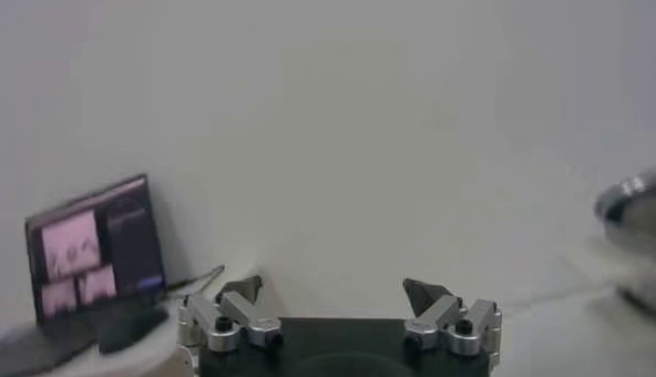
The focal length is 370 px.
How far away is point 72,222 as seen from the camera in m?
0.82

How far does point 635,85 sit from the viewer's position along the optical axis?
0.59 metres

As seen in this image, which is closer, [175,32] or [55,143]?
[175,32]

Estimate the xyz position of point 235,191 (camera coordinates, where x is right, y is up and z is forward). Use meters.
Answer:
(-0.192, -0.006, 0.754)

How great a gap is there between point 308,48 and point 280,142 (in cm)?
18.7

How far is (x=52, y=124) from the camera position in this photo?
84.9 cm

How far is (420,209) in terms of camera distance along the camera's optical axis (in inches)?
26.57

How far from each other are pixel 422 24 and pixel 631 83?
343 mm

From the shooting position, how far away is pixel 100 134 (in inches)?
32.33

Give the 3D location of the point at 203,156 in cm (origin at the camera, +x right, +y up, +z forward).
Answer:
(-26.3, 6.6, 76.7)

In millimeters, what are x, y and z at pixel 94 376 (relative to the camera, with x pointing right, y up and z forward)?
(-275, -221, 414)

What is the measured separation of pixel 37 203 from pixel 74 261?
20.3cm

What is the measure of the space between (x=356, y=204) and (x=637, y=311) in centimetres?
45.1

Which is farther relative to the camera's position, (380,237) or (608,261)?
(380,237)

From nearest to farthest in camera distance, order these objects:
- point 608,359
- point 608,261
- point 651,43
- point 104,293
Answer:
1. point 608,261
2. point 608,359
3. point 651,43
4. point 104,293

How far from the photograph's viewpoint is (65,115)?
2.751 feet

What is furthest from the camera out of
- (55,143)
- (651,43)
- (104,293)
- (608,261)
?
(55,143)

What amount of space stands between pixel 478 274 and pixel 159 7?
0.84m

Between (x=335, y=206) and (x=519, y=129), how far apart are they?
35.0 centimetres

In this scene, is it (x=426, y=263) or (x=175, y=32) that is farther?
(x=175, y=32)

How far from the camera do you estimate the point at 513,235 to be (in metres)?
0.64

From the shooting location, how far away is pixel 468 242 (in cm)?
66.0

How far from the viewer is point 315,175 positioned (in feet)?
2.35
